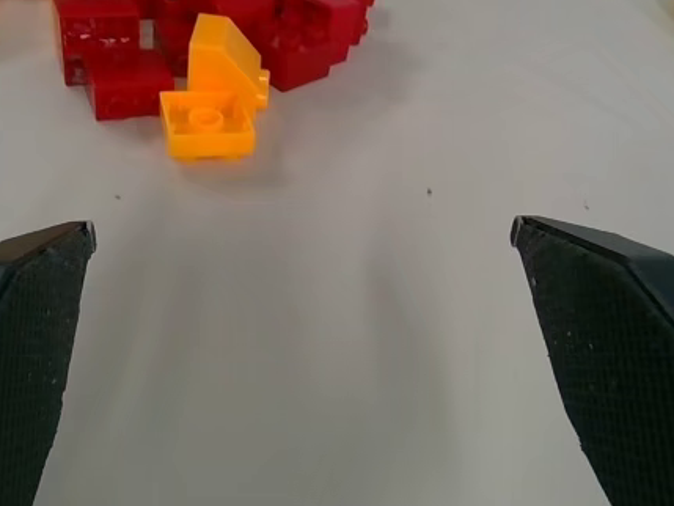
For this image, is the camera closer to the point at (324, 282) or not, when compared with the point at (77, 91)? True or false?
True
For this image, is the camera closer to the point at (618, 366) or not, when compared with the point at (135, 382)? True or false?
True
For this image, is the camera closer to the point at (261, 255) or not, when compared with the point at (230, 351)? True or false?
False
